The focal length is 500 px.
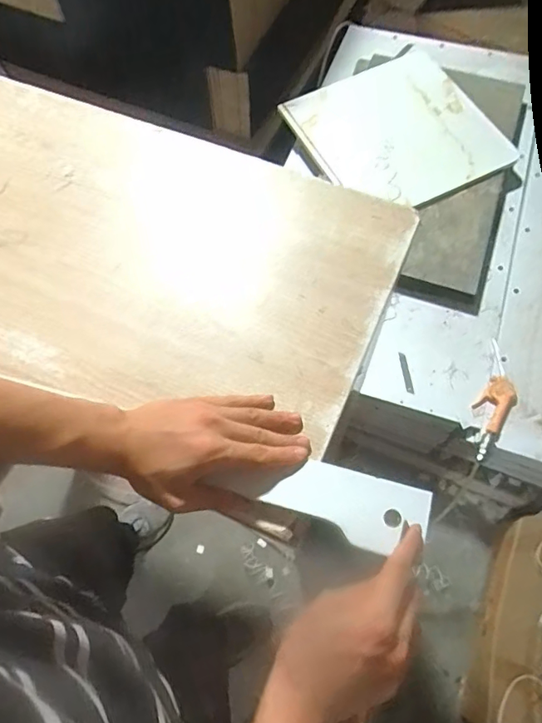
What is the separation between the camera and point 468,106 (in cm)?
129.7

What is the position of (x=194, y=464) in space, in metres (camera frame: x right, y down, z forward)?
(-0.062, 0.084, 0.407)

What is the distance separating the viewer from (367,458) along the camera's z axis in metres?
1.30

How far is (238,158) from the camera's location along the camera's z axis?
1.944 feet

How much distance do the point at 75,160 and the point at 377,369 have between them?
28.68 inches

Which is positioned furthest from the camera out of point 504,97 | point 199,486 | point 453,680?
point 504,97

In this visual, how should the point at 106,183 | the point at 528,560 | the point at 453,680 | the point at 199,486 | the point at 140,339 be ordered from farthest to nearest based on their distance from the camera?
the point at 453,680, the point at 528,560, the point at 106,183, the point at 140,339, the point at 199,486

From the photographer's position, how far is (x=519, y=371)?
1066mm

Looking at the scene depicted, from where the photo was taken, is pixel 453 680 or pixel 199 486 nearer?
pixel 199 486

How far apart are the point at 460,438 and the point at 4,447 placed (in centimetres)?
98.1

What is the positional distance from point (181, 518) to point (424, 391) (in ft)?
2.30

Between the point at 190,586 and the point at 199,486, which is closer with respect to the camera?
the point at 199,486

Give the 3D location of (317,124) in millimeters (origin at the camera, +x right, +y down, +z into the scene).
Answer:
(120, -603, 1282)

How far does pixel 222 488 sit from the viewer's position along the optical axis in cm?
43.1

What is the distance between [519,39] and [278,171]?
1644mm

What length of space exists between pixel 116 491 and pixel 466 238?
1.05 metres

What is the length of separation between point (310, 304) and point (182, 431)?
0.646 ft

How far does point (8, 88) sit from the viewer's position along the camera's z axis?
663mm

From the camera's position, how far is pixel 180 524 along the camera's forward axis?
131.4cm

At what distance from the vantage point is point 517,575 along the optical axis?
1024mm

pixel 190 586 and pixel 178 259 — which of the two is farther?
pixel 190 586

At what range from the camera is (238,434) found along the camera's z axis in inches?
16.90

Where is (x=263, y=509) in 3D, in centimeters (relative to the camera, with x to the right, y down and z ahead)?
(-0.6, 13.0, 44.0)
